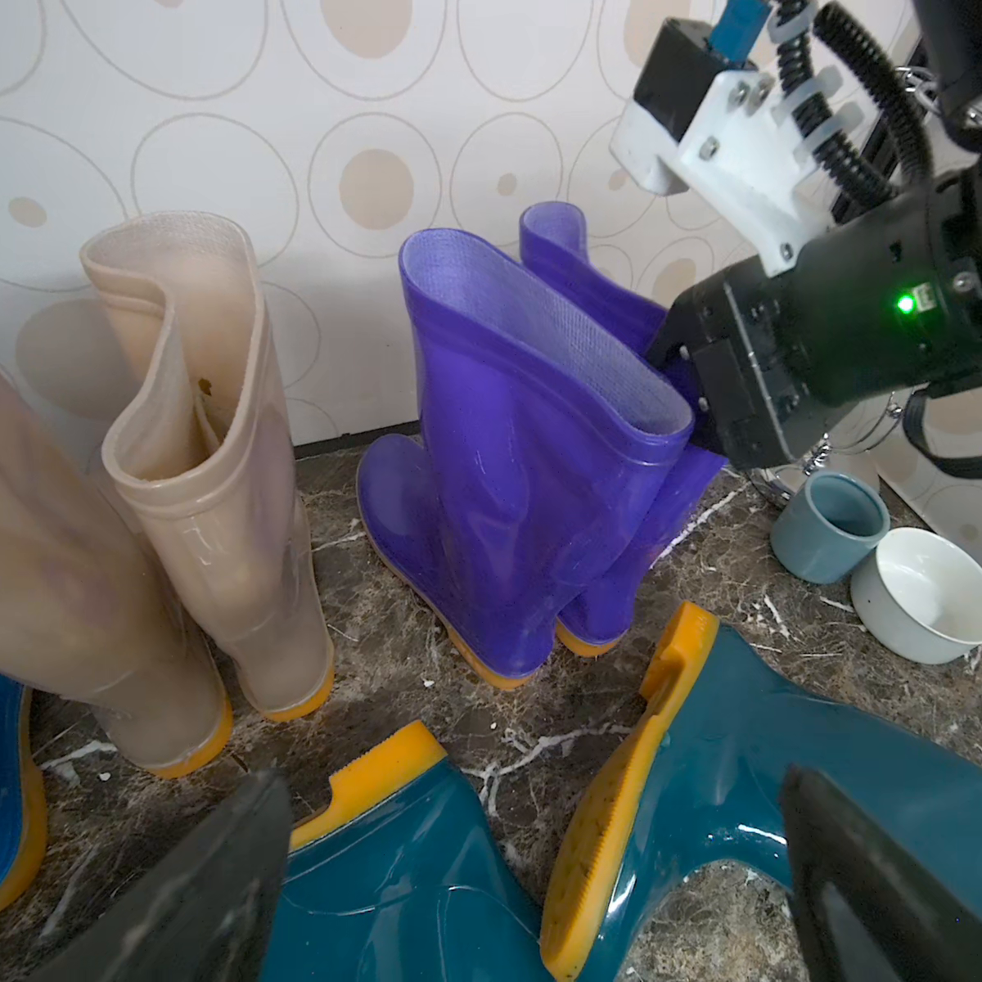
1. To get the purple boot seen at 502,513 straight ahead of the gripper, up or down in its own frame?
down
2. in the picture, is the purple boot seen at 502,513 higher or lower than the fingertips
higher
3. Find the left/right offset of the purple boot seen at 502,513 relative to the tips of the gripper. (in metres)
0.015 m left
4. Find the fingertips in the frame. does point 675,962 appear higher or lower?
lower
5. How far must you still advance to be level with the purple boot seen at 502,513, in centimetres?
~18.0 cm
